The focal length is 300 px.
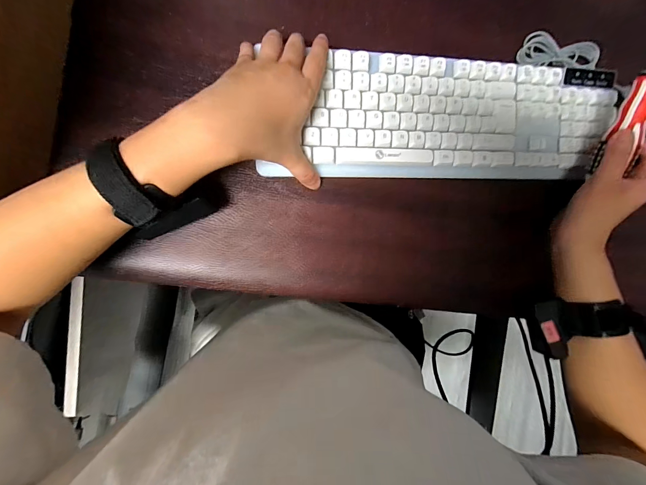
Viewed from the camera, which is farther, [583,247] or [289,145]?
[583,247]

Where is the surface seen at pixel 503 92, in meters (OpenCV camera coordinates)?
(0.199, -0.166, 0.338)

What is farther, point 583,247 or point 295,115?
point 583,247

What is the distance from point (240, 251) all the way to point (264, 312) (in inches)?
2.96

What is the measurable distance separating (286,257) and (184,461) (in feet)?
0.639

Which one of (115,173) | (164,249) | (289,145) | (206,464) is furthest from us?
(164,249)

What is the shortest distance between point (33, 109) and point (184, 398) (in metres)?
0.262

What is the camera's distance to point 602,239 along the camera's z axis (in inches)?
12.69

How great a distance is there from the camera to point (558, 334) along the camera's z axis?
0.327m

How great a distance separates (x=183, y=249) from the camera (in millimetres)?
307

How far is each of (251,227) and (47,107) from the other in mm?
201

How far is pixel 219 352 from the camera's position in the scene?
26.8 cm

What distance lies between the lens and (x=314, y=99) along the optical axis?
0.273m

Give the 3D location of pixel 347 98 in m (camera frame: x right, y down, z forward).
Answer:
(0.024, -0.147, 0.310)

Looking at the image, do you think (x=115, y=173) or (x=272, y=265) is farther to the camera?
(x=272, y=265)

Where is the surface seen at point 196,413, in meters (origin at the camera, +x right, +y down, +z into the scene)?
(-0.081, 0.110, 0.196)

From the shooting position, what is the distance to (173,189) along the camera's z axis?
22.1 centimetres

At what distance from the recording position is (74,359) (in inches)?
17.19

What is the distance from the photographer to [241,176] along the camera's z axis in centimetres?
31.5

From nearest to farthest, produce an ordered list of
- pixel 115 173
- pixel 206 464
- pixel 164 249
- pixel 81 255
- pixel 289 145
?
pixel 206 464, pixel 115 173, pixel 81 255, pixel 289 145, pixel 164 249

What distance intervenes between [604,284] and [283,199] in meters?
0.346

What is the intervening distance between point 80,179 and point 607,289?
18.90 inches

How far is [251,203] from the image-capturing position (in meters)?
0.317
